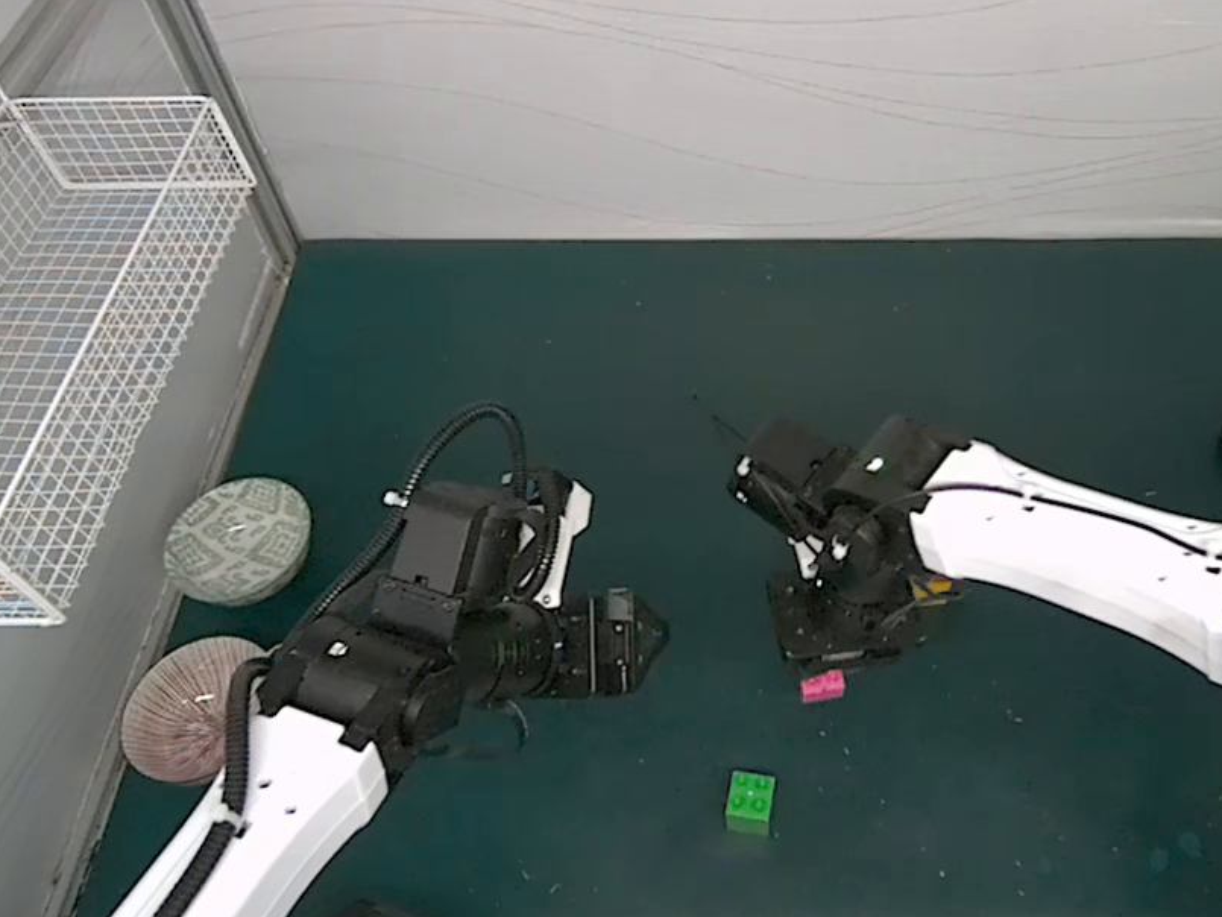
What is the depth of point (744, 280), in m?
1.22
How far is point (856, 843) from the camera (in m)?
0.83
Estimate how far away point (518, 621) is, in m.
0.68
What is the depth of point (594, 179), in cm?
120.6
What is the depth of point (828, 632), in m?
0.74
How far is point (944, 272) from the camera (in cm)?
120.6
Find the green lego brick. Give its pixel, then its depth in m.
(749, 800), 0.819 m
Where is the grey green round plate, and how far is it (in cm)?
(242, 541), 98.1 cm
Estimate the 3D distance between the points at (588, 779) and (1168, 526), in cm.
52.2
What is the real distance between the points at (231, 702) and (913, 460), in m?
0.36
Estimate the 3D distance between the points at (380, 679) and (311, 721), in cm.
3.6
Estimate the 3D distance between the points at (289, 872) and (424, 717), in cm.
9.1
